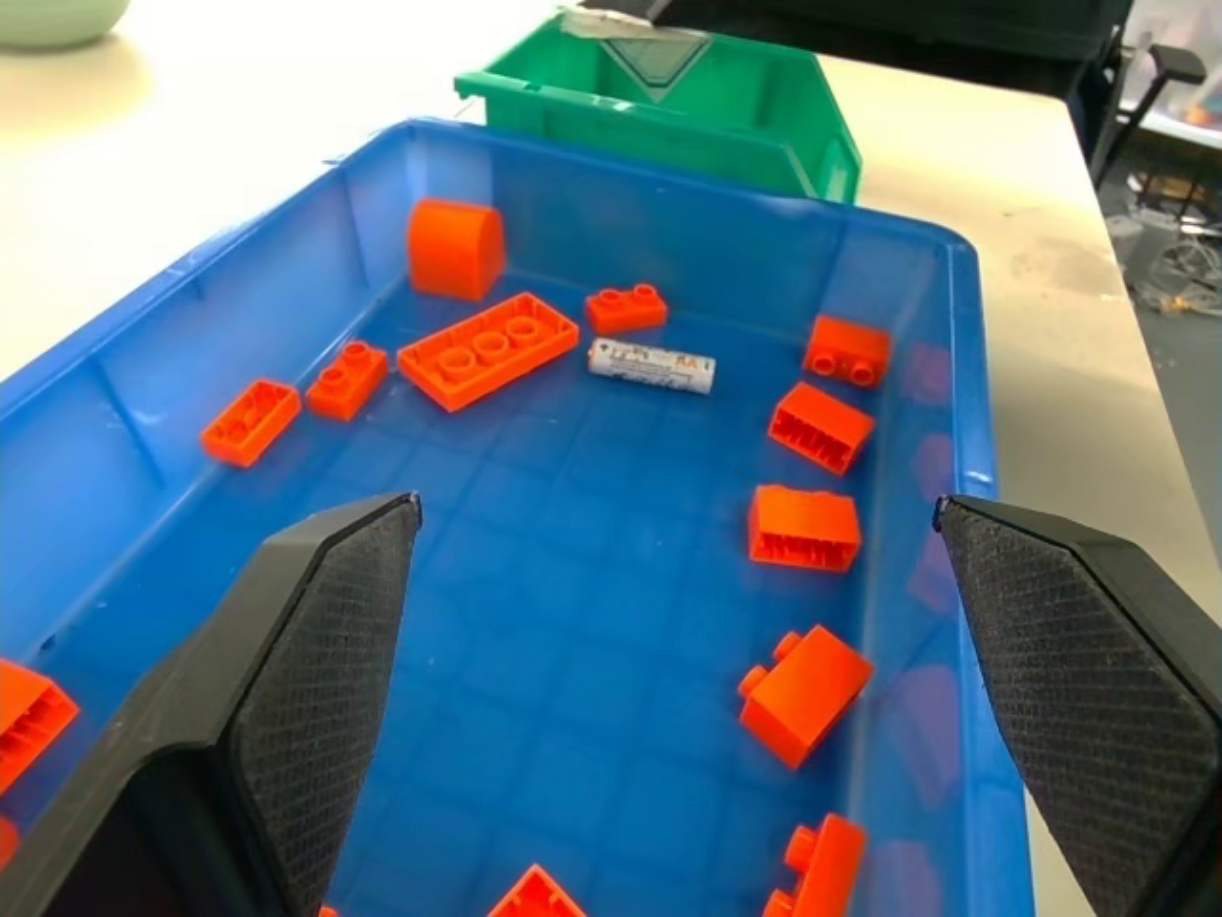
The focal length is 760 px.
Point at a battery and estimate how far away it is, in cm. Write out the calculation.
Pixel: (642, 363)
Endpoints: (588, 354), (712, 377)
Apparent size = √((712 − 588)² + (377 − 354)²) = 126 px
Real size ≈ 4.6 cm
Distance = focal length × real size / apparent size = 760 × 4.6 / 126 = 27.7 cm
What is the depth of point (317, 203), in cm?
26.0
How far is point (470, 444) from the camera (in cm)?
25.3
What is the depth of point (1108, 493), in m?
0.27
